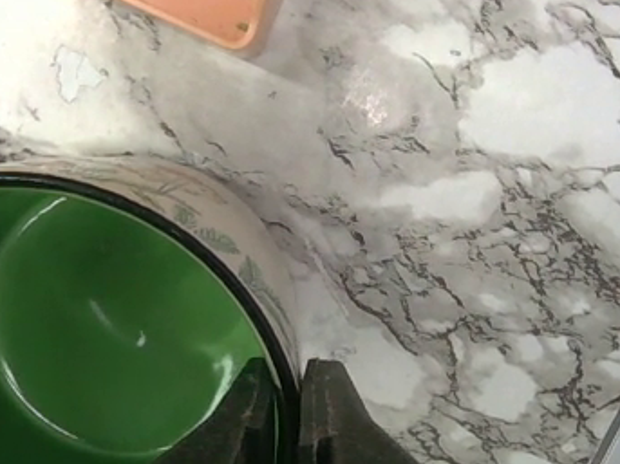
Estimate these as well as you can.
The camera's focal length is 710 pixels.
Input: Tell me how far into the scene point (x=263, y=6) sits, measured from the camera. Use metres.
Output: 0.181
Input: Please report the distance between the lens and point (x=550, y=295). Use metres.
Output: 0.241
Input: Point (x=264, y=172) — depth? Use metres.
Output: 0.232
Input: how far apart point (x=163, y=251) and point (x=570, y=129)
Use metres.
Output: 0.135
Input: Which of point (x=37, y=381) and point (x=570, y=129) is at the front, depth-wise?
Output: point (x=37, y=381)
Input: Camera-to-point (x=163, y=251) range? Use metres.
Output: 0.207
